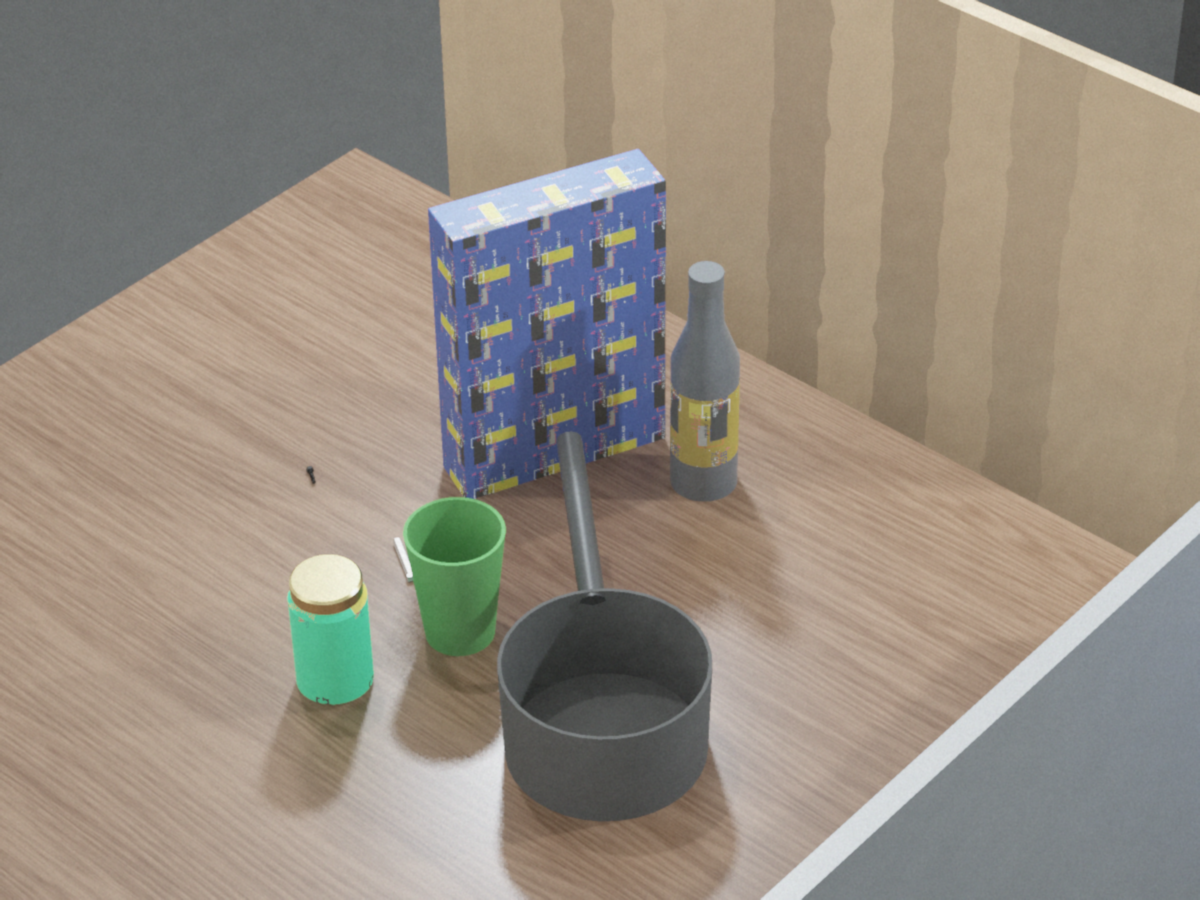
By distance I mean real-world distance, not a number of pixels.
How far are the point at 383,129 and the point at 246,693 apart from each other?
73.38 inches

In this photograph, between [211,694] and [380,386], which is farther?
[380,386]

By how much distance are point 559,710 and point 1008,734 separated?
0.445 m

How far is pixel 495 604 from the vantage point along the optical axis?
99.34 inches

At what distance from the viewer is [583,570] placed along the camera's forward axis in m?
2.474

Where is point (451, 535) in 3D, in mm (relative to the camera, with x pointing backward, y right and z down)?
(-2537, -124, 71)

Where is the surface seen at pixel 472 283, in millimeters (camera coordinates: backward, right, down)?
(-2539, -107, -139)

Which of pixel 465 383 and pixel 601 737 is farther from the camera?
pixel 465 383

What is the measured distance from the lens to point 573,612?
2467mm

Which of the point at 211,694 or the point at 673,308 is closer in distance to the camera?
the point at 211,694

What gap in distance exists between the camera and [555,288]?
101.72 inches

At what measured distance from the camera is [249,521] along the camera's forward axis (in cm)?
267.1

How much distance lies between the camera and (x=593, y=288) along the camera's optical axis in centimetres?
260.3

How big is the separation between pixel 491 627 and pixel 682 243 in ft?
2.150

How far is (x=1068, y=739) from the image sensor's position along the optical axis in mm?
2275

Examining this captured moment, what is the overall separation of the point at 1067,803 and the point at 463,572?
517 mm

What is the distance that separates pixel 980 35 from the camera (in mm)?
2638

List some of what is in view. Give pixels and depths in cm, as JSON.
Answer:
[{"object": "jar", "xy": [330, 629], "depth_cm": 243.5}, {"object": "pot", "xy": [603, 686], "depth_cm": 250.4}]
